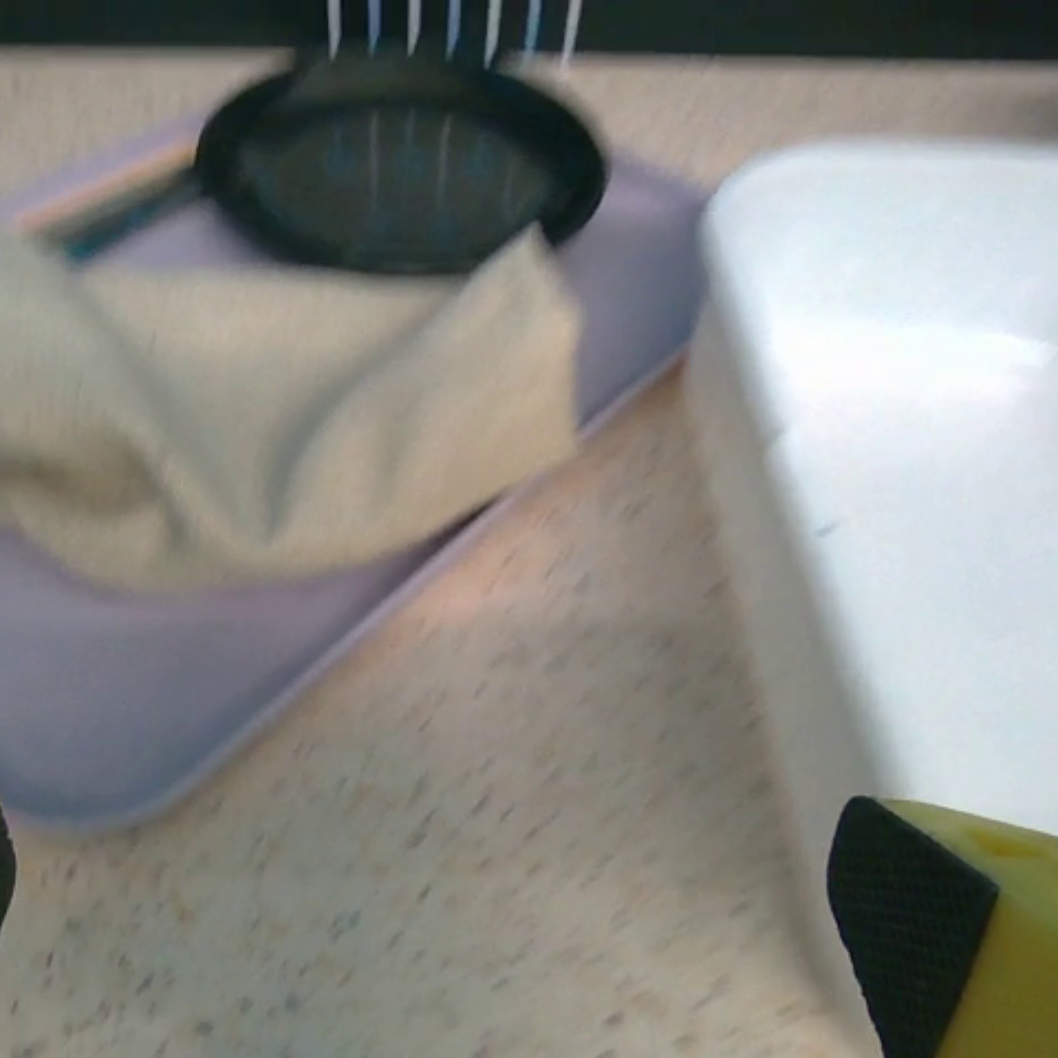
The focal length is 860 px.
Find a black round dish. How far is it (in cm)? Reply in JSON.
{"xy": [397, 166], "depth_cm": 32.4}
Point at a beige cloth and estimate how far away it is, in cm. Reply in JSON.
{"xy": [254, 419], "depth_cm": 22.0}
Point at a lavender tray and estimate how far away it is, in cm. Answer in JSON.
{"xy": [144, 706], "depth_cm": 20.1}
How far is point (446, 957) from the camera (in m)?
0.17
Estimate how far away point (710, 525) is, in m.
0.24
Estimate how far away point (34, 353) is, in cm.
21.5
